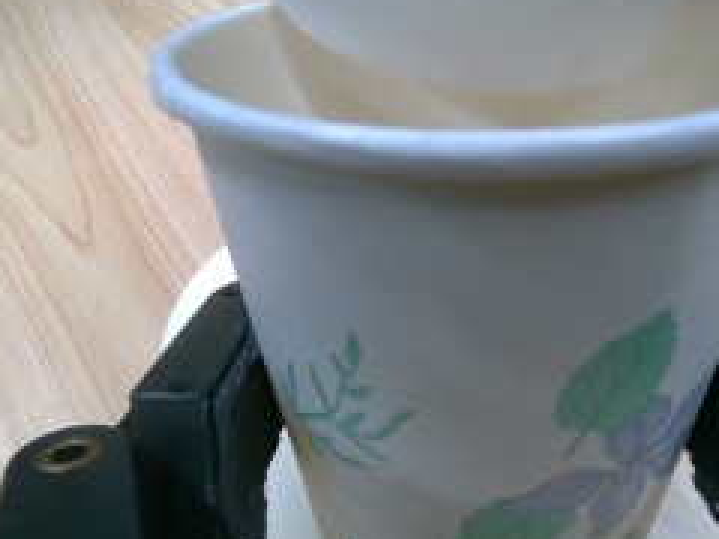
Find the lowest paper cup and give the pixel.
x=489, y=405
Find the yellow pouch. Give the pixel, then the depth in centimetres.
not in frame
